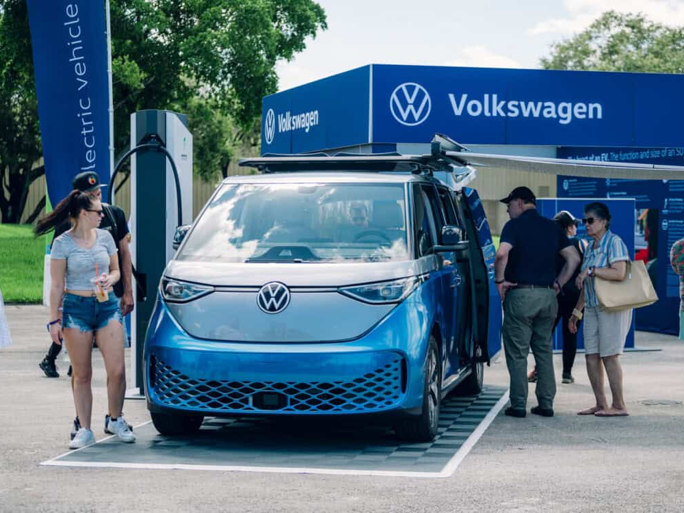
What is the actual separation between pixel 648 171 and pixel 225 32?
27577 mm

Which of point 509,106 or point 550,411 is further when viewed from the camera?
point 509,106

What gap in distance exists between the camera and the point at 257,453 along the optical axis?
319 inches

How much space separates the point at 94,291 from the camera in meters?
8.25

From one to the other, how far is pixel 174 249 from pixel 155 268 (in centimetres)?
142

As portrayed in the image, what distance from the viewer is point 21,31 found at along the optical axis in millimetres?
36104

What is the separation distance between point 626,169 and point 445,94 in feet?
19.7

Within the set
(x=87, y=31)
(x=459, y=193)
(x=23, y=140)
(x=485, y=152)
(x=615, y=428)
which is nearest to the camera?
(x=615, y=428)

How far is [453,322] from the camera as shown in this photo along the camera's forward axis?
31.2 feet

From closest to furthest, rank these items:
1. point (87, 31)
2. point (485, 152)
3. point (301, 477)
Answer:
1. point (301, 477)
2. point (87, 31)
3. point (485, 152)

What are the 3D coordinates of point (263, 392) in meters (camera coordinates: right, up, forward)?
(-0.52, -0.90, 7.91)

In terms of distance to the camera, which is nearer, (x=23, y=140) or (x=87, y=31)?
(x=87, y=31)

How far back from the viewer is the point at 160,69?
1527 inches

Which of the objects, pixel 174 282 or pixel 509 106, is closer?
pixel 174 282

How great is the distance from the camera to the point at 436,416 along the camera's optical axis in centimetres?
859

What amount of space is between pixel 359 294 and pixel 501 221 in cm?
6341

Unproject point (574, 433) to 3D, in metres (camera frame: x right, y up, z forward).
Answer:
(1.78, -1.36, 9.13)

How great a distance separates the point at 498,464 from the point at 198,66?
102 feet

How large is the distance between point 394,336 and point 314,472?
114 cm

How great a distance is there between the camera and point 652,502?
6.50 meters

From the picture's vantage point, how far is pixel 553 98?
17.3 m

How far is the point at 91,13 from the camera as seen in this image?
14885mm

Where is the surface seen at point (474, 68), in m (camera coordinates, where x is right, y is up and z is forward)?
(1.89, 2.67, 17.03)
